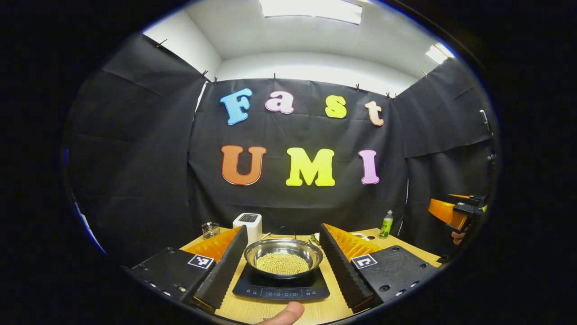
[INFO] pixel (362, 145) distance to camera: 38.8 in.
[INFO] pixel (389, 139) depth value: 38.6 in.
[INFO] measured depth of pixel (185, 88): 30.6 in.
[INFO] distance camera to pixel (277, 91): 41.3 in.
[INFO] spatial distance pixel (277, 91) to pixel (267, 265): 50.0 in.
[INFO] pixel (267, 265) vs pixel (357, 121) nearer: Pixel (267, 265).
